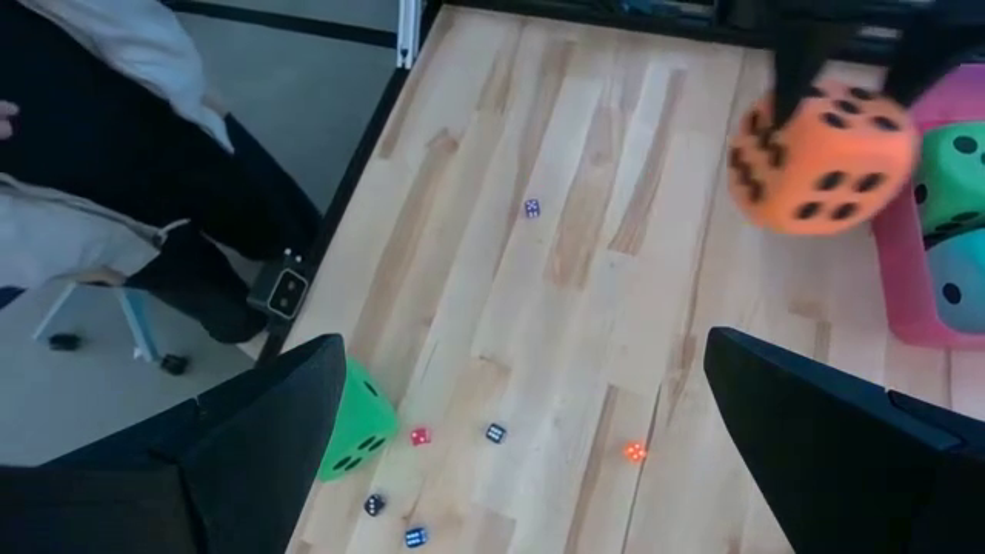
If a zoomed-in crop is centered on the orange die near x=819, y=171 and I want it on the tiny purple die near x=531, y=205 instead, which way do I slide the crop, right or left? Left.
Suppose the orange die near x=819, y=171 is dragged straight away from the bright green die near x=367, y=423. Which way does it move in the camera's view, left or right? Right.
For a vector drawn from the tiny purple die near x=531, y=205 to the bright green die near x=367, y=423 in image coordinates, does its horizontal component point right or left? Left.
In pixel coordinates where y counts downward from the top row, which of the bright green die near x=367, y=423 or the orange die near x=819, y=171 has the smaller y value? The orange die.
